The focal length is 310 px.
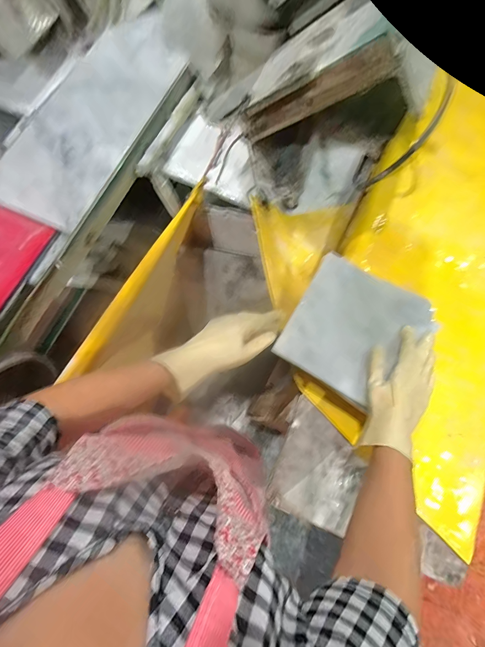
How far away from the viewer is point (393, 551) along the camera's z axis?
28.8 centimetres

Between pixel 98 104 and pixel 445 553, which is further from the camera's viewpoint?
pixel 98 104

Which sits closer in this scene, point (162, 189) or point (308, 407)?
point (308, 407)

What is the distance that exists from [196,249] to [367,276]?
1.397 feet

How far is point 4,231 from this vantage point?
0.561 meters

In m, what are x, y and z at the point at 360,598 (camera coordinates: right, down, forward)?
(0.095, 0.221, 0.252)

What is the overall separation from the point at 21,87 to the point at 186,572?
108.2cm

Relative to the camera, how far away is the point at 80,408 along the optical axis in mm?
336

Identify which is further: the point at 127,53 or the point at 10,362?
the point at 127,53

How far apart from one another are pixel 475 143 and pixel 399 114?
16.9 cm

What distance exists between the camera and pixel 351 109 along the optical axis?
66.8 cm

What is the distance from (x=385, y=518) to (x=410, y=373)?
0.685 ft

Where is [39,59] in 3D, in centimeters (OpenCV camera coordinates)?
(-49.9, -65.0, 76.8)

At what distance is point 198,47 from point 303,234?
481 mm

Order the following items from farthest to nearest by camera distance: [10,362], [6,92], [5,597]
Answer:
1. [6,92]
2. [10,362]
3. [5,597]

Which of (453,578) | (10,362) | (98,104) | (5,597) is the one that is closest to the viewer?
(5,597)

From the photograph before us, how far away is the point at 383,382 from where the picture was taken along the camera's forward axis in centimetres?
45.1

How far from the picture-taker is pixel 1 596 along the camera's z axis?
0.144 meters

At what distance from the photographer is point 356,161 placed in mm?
736

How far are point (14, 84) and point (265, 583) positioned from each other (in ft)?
3.637

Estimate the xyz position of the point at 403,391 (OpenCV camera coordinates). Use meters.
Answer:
(0.223, 0.093, 0.432)

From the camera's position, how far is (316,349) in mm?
489

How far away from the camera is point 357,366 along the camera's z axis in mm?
482
